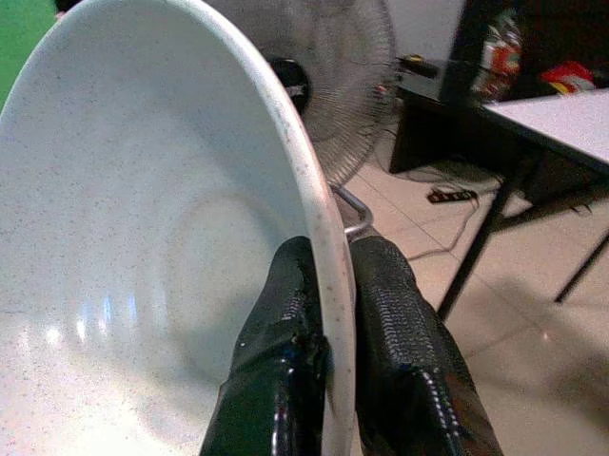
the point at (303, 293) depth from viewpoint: 7 cm
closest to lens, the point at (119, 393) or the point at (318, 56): the point at (119, 393)
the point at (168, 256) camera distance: 14 cm
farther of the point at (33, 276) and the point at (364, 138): the point at (364, 138)
